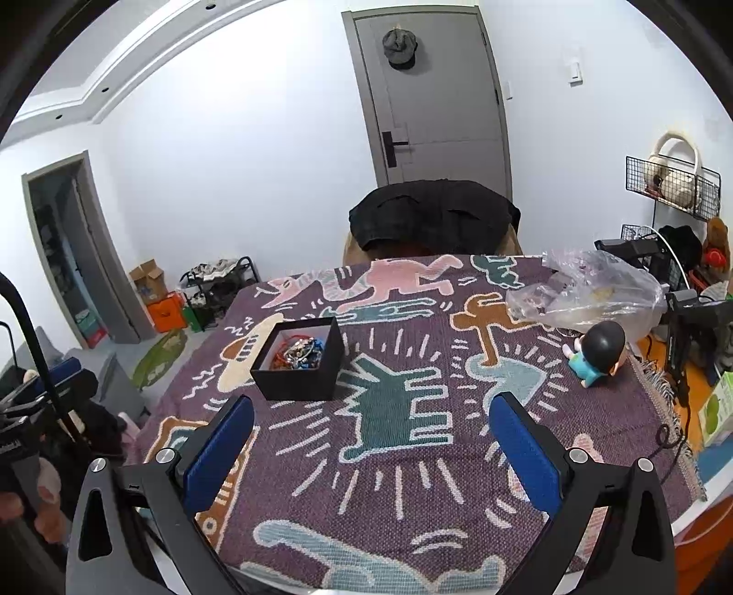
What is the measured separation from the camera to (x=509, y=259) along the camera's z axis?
0.570 meters

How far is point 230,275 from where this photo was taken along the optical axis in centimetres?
184.2

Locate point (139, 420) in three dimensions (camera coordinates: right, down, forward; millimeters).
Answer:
(-1449, 661, 1229)

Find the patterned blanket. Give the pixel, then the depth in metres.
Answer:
(399, 462), 0.270 metres

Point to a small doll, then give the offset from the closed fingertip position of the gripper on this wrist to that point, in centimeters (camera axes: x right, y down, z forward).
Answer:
(596, 355), offset (26.4, 1.1, 12.3)

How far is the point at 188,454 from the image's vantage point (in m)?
0.065

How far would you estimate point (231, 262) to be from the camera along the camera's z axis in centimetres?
188.9

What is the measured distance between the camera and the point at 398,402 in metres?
0.341

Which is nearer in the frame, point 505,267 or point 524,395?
point 524,395

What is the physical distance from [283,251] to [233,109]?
3.761ft

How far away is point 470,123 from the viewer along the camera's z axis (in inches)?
54.39

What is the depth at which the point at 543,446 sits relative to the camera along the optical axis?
0.068m

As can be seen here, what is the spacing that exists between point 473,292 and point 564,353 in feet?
0.748

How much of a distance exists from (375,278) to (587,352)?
0.448 metres

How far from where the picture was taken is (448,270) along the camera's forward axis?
1.920ft

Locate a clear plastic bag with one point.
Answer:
(591, 290)

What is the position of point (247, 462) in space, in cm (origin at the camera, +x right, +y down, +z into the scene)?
(-15.2, 18.1, 28.9)

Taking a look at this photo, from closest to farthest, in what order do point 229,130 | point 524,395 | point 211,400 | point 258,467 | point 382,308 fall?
point 258,467 → point 524,395 → point 211,400 → point 382,308 → point 229,130

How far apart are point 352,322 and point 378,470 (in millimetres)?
289

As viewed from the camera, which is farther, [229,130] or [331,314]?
[229,130]
